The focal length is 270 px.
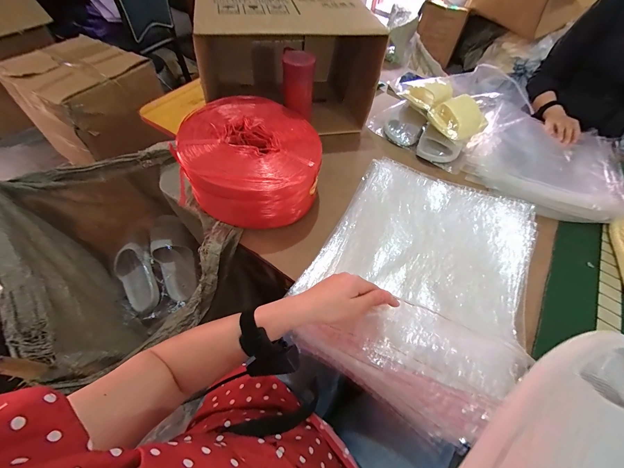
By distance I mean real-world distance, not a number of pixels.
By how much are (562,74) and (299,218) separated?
1203mm

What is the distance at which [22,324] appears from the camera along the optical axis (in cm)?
47.5

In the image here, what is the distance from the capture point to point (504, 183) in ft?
2.26

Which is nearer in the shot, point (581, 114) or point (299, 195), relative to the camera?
point (299, 195)

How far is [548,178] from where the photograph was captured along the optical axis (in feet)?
2.28

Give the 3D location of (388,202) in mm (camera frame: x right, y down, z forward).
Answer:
(157, -63, 550)

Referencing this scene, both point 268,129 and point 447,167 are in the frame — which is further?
point 447,167

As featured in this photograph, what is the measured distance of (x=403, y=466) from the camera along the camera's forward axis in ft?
1.41

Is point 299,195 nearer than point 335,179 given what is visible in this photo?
Yes

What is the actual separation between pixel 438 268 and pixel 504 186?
1.240ft

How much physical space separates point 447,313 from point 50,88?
164.6cm

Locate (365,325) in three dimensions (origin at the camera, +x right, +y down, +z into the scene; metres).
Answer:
(0.082, 0.140, 0.415)

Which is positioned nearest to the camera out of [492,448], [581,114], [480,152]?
[492,448]

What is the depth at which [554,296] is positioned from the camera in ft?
1.80

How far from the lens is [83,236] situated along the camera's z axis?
2.884 feet

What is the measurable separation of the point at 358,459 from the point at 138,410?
0.37 m

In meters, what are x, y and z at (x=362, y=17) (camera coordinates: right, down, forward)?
(0.116, -0.497, 0.619)

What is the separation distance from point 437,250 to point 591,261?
0.38m

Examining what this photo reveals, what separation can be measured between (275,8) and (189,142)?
0.38 metres

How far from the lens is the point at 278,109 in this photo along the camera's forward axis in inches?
23.71

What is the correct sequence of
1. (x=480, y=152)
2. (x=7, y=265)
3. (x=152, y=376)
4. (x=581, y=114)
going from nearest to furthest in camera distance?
(x=152, y=376), (x=7, y=265), (x=480, y=152), (x=581, y=114)

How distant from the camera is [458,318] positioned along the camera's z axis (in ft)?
1.43

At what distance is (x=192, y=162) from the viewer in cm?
49.9
